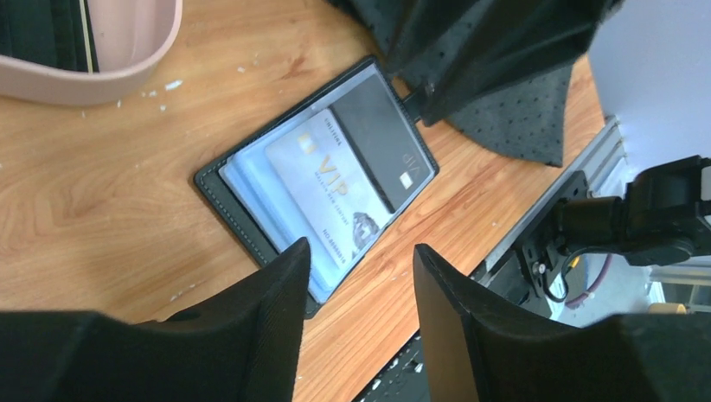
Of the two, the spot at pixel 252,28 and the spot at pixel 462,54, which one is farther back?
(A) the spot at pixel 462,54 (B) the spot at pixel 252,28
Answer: B
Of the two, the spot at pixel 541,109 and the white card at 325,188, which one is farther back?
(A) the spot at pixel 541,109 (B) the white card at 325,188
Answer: A
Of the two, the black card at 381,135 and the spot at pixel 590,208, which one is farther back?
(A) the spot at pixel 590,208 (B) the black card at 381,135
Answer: A
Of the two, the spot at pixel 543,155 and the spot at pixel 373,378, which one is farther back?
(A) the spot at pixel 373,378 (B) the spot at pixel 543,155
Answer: B
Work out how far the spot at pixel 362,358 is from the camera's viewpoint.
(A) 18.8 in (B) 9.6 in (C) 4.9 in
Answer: B
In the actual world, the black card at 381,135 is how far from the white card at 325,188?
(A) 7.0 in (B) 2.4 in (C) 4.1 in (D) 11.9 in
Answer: B
